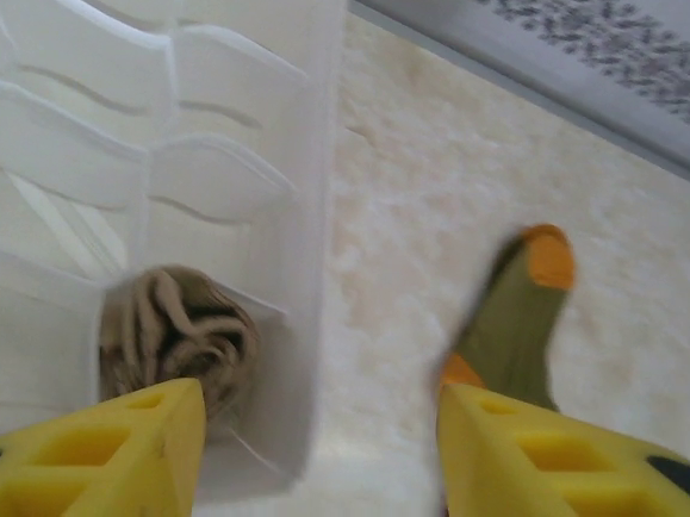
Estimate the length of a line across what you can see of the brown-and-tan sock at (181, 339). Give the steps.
Real size ≈ 6.2 cm
Opposite edges: (101, 325), (258, 353)
Size in the image = √((258 − 101)² + (353 − 325)²) = 159 px
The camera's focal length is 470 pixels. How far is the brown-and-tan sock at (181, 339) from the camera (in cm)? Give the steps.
Depth = focal length × real size ÷ size in the image = 470 × 6.2 ÷ 159 = 18.3 cm
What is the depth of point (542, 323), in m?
0.389
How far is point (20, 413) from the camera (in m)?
0.230
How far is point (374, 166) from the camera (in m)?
0.372
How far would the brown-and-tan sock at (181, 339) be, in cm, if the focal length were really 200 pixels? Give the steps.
Depth = focal length × real size ÷ size in the image = 200 × 6.2 ÷ 159 = 7.8 cm
